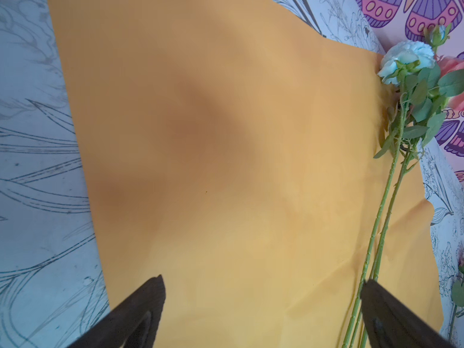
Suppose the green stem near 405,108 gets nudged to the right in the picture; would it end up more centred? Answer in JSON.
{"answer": "no"}
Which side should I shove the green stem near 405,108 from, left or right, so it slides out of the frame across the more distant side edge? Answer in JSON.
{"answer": "right"}
